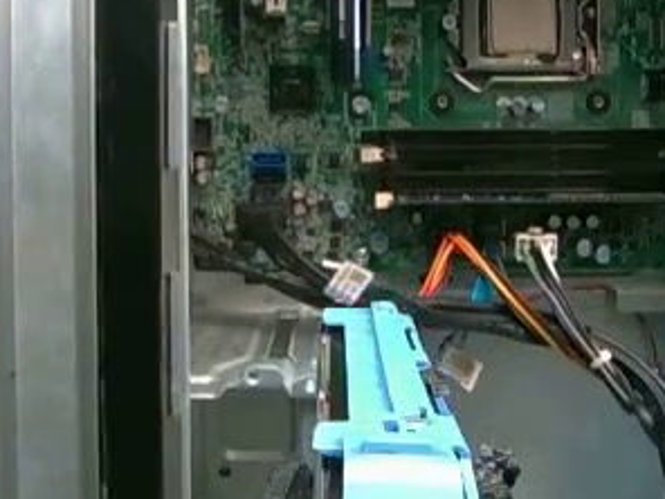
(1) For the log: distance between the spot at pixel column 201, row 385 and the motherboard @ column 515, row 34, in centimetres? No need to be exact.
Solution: 22 centimetres.
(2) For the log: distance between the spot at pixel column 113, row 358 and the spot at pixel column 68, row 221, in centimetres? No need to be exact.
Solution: 18 centimetres.
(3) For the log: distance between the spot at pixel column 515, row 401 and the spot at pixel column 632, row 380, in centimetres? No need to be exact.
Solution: 9 centimetres.
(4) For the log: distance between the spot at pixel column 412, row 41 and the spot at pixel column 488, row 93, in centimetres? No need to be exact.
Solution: 4 centimetres.
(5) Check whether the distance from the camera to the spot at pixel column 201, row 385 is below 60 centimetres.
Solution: Yes.
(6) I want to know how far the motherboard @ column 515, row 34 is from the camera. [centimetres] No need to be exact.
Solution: 41 centimetres.
